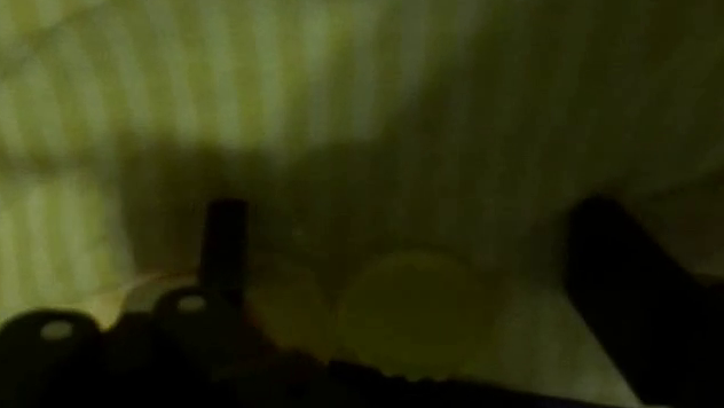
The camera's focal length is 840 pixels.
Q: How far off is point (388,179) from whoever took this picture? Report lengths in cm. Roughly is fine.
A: Approximately 15 cm
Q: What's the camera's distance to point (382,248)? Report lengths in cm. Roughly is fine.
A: Approximately 16 cm
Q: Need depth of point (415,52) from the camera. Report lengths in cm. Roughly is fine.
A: Approximately 13 cm
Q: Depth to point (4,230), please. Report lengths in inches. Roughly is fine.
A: Approximately 6 in
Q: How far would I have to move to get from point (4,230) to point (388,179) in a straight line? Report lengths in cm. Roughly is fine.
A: Approximately 8 cm
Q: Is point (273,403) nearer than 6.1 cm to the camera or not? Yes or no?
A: No
